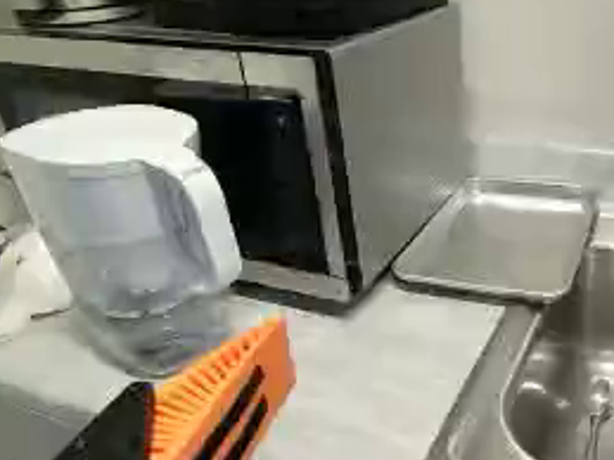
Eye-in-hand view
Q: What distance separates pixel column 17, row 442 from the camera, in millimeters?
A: 809 millimeters
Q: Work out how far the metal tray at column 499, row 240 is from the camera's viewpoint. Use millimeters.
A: 788 millimeters
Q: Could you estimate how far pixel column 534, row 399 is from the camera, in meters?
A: 0.584 meters
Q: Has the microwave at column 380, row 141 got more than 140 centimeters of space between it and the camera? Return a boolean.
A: False
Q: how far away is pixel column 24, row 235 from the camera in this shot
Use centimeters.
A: 90.2 centimeters
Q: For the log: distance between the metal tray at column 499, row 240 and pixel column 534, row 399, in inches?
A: 10.5 inches
